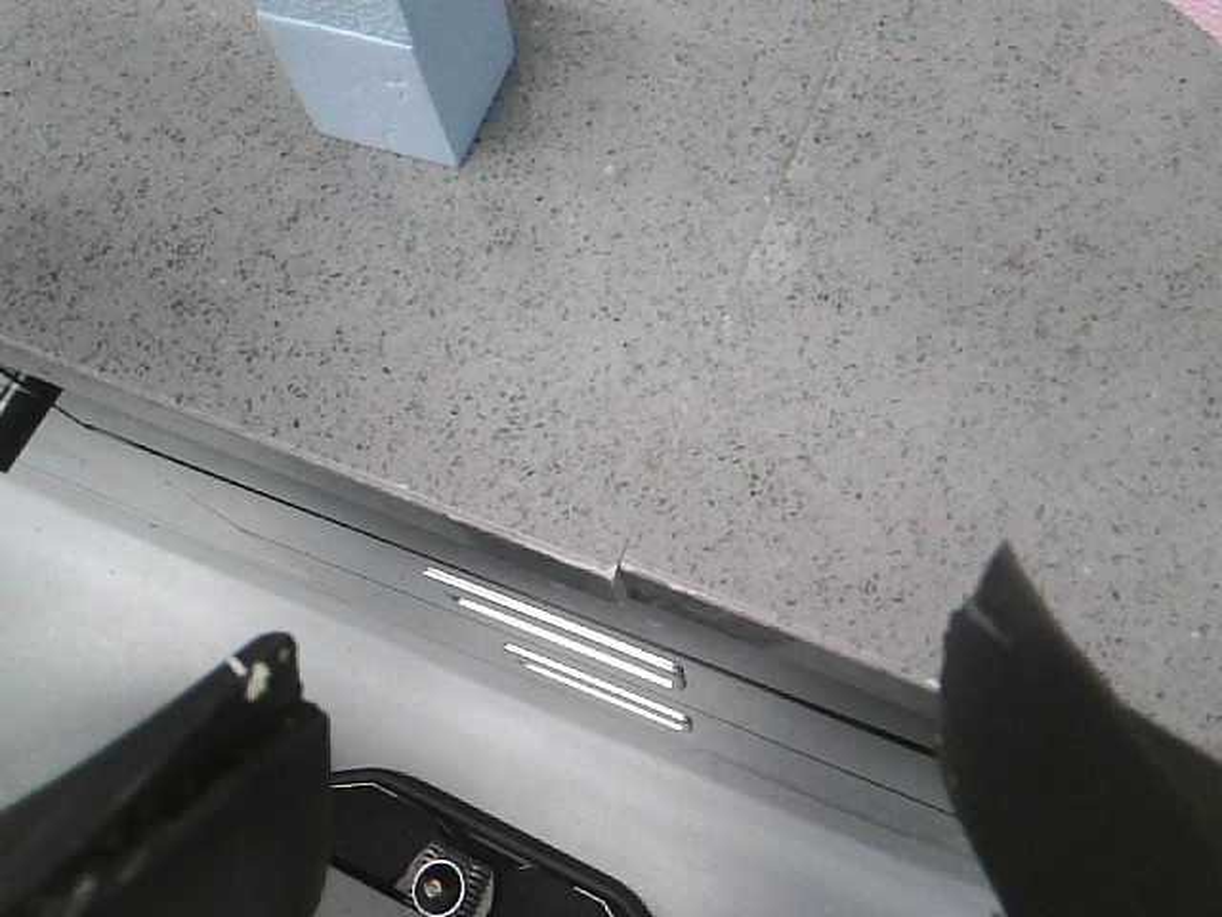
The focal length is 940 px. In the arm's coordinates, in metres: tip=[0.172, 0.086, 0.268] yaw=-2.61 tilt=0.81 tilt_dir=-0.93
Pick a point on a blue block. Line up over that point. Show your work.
Blue block: pixel (388, 75)
Where the gripper would land: (694, 803)
Offset right in the picture ≈ -0.089 m
Offset up in the picture ≈ 0.226 m
Picture right, in the arm's axes = (cos(yaw), sin(yaw)) = (cos(-2.61), sin(-2.61)) = (-0.862, -0.507)
Picture up, in the arm's axes = (-sin(yaw), cos(yaw)) = (0.507, -0.862)
Move = offset right × picture right + offset up × picture up = -0.089 × (-0.862, -0.507) + 0.226 × (0.507, -0.862) = (0.191, -0.150) m
New position = tip + move = (0.172, 0.086) + (0.191, -0.150) = (0.363, -0.064) m
Distance to move = √(0.191² + (-0.150)²) = 0.243 m
Lined up before moving (within 0.02 m)? 0.243 ≥ 0.02, so no
